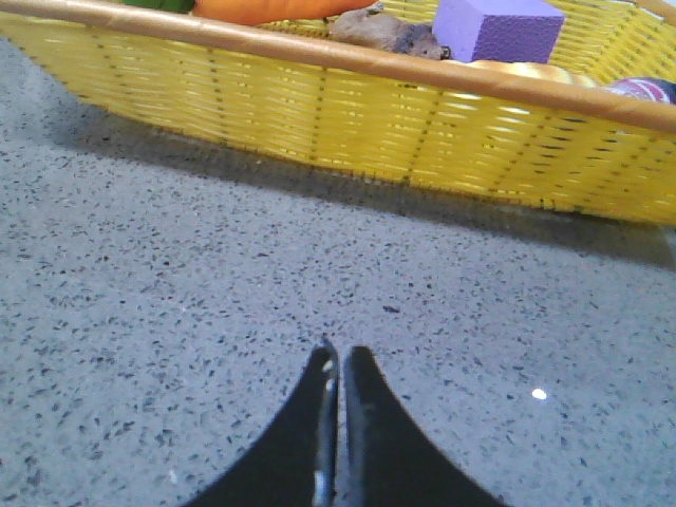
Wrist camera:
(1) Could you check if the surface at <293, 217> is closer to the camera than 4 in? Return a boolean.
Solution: false
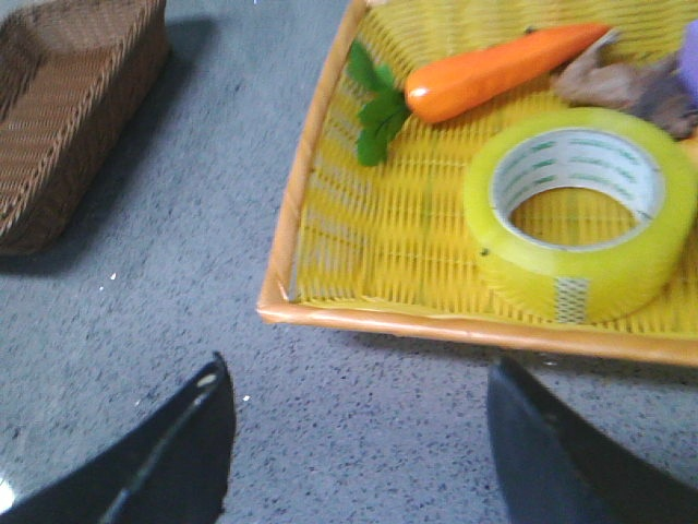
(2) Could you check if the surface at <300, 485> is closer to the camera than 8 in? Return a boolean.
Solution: false
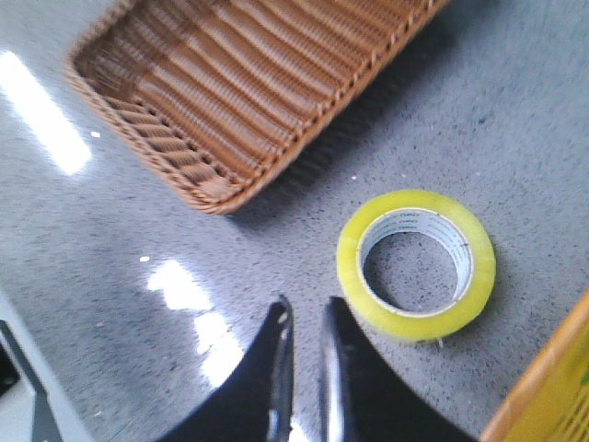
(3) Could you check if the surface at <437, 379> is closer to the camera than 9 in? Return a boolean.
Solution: false
